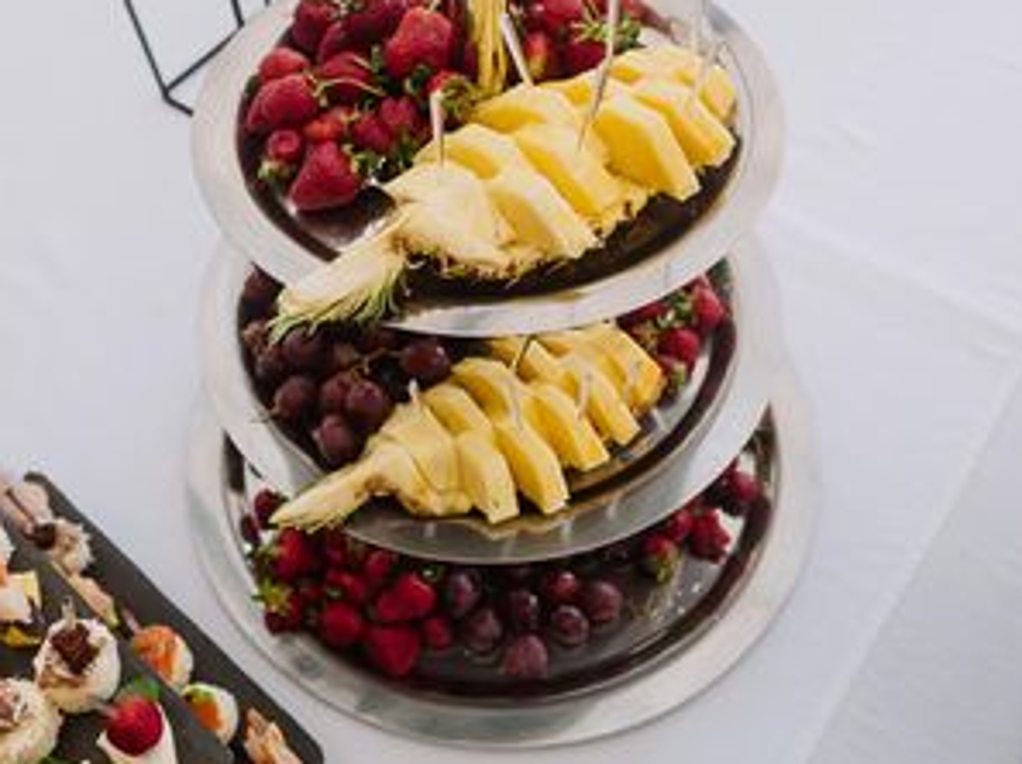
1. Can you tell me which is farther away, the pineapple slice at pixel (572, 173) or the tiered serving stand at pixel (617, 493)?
The tiered serving stand, by depth.
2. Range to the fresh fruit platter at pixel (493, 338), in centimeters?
Roughly 76.3 cm from the viewpoint.
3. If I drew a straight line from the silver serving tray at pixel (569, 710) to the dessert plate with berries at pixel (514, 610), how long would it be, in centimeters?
The distance is about 6.6 cm.
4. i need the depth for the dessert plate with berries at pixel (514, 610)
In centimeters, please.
That's 83.3 cm.
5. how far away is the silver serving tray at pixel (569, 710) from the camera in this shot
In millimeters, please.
824 mm.
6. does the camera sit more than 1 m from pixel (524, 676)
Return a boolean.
false
